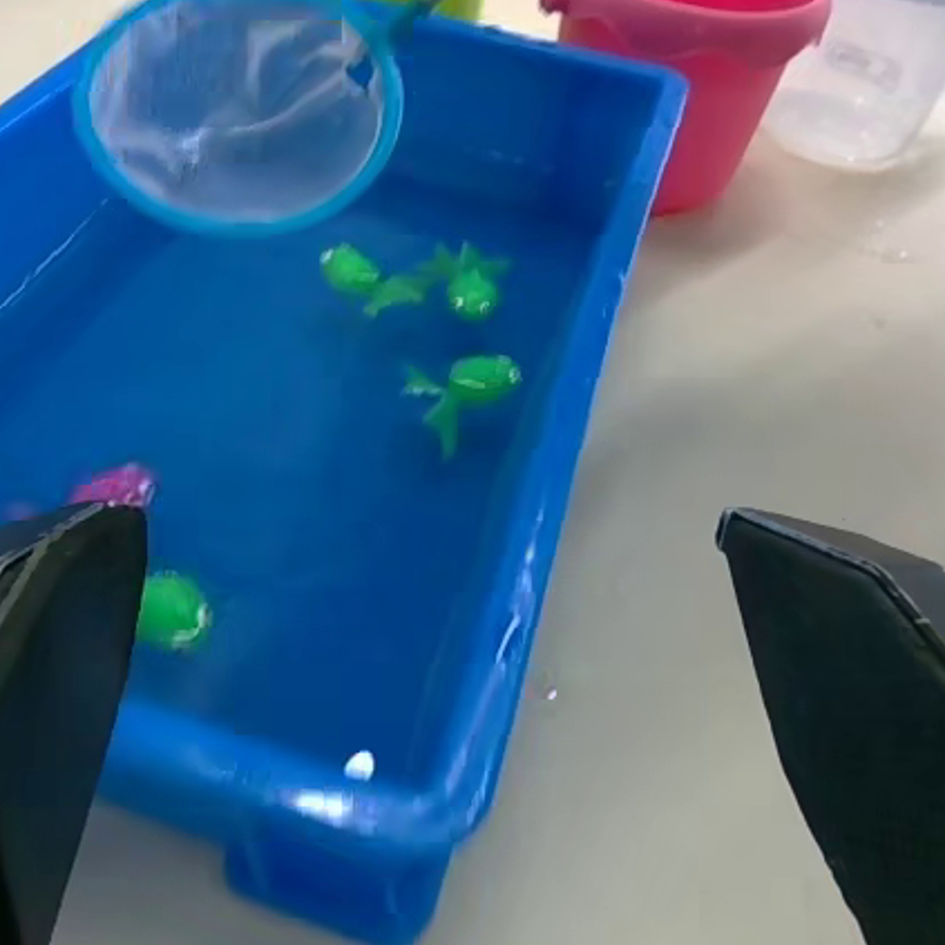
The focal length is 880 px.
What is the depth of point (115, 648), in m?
0.087
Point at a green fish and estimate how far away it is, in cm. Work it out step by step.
Pixel: (177, 617)
Opposite edges: (170, 649), (182, 576)
Size in the image = sqrt((182 - 170)**2 + (649 - 576)**2) = 74 px
Physical size ~ 1.7 cm
Depth = focal length * physical size / size in the image = 880 * 1.7 / 74 = 20.2 cm
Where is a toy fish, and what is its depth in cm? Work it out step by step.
Pixel: (351, 273)
Opposite edges: (328, 250), (369, 291)
Size in the image = sqrt((369 - 328)**2 + (291 - 250)**2) = 58 px
Physical size ~ 2.0 cm
Depth = focal length * physical size / size in the image = 880 * 2.0 / 58 = 30.3 cm
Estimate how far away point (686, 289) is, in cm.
36.0
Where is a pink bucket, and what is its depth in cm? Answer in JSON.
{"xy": [722, 16], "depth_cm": 31.5}
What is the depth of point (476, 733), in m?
0.147
